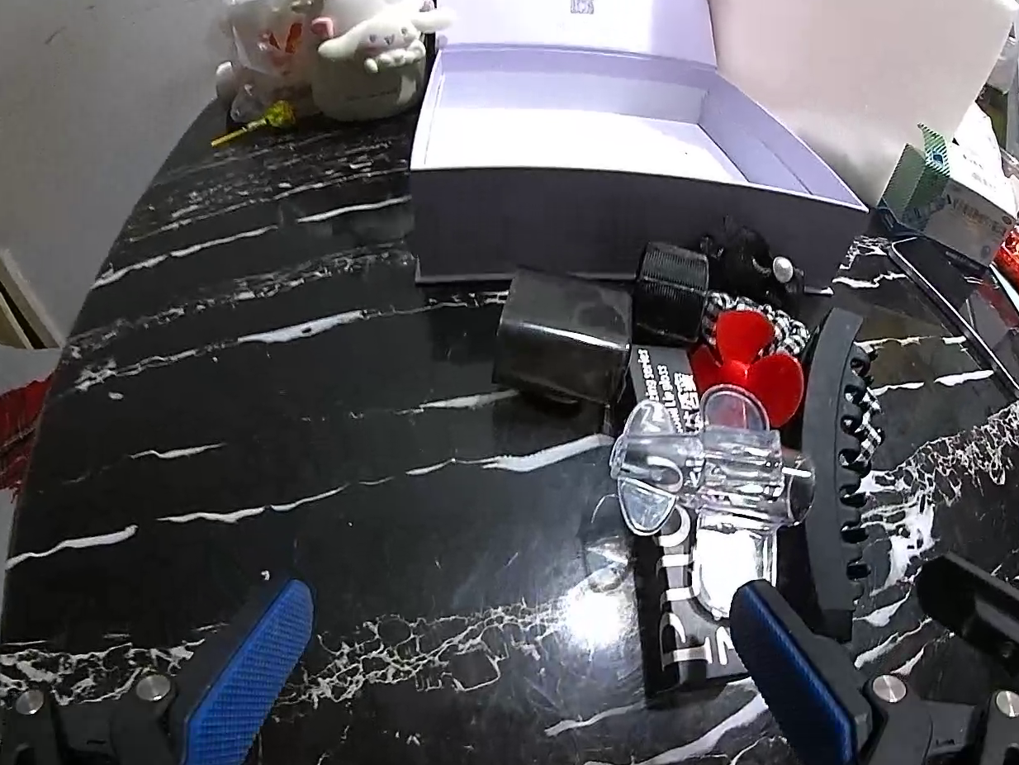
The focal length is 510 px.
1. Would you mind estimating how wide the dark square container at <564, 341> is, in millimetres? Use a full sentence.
The width across the dark square container at <564, 341> works out to 43 mm.
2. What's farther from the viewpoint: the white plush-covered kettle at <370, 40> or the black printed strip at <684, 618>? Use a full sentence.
Comparing how far the white plush-covered kettle at <370, 40> and the black printed strip at <684, 618> are from the camera, the farther is the white plush-covered kettle.
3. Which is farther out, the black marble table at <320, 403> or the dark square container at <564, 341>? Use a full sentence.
Given the black marble table at <320, 403> and the dark square container at <564, 341>, the farther one from the lens is the black marble table.
